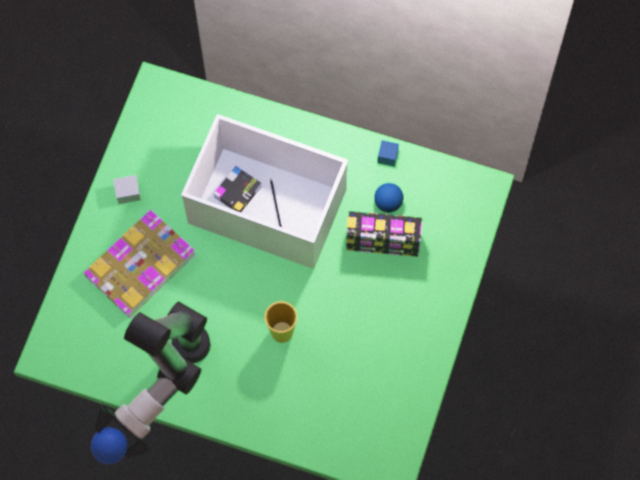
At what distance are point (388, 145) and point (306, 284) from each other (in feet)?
1.194

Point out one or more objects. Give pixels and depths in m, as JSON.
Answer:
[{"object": "box", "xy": [383, 233], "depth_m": 3.591}]

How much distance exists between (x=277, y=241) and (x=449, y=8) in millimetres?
689

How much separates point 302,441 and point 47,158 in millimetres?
1421

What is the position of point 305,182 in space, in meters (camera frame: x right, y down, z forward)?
(-0.032, -0.128, 3.733)

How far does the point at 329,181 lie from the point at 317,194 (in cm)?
4.4

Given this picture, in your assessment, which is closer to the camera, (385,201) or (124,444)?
(124,444)

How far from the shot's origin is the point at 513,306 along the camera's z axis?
442.2 cm

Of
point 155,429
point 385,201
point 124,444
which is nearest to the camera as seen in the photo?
point 124,444

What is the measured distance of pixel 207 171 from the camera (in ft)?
12.079

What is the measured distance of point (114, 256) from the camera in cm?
364.5

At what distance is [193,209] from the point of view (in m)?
3.601

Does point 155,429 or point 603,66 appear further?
point 603,66

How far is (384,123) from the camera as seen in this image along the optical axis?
4.492 meters

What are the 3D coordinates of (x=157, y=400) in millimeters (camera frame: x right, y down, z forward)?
(-328, 324, 3375)

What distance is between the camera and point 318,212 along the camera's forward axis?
3708 millimetres

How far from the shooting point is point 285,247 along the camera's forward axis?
11.820 ft

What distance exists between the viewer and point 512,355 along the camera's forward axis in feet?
14.355
